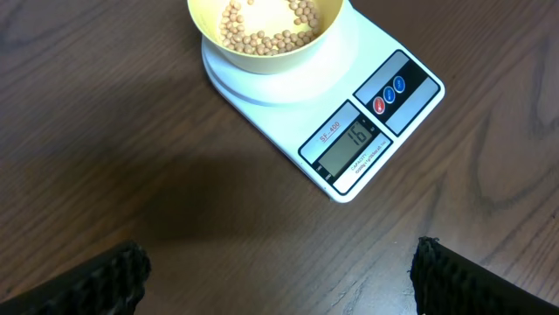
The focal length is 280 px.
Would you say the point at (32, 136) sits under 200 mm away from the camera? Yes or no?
No.

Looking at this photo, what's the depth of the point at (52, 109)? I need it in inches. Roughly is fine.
11 in.

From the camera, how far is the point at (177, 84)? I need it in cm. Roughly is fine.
28 cm.

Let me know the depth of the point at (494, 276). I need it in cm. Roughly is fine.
7 cm.

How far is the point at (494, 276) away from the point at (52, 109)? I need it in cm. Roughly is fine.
36 cm.

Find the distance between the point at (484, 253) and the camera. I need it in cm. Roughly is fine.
24 cm.

